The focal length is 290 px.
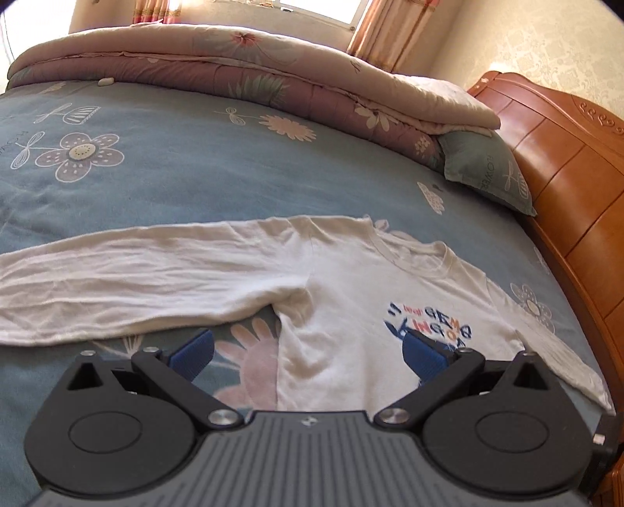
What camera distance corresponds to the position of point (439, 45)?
176.1 cm

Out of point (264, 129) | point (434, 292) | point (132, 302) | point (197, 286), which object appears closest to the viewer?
point (132, 302)

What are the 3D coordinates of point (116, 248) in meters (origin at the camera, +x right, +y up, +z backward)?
(-0.206, 0.016, -0.262)

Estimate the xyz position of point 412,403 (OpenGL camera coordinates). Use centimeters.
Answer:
(2.6, -3.6, -6.5)

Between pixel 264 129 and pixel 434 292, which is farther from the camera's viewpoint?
pixel 264 129

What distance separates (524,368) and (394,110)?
3.012 ft

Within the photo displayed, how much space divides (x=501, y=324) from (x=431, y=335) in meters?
0.18

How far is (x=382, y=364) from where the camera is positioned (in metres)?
0.29

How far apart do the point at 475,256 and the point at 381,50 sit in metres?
2.07

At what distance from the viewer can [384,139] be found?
0.82 m

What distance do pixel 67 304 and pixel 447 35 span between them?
2.84 metres

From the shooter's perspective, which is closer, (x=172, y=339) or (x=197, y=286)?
(x=172, y=339)

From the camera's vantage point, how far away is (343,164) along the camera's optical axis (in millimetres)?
614

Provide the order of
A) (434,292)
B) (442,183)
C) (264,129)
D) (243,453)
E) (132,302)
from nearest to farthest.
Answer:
(243,453)
(132,302)
(434,292)
(264,129)
(442,183)

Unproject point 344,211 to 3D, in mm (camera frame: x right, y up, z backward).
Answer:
(59, 85, -475)

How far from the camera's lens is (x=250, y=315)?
27.6 cm

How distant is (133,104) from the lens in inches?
20.41

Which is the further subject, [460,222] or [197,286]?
[460,222]

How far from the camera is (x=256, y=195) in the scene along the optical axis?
0.42m

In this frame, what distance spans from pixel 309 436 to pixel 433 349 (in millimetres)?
78

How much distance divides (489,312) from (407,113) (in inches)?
27.02

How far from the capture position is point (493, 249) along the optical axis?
61.9 centimetres

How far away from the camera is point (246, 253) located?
13.07 inches
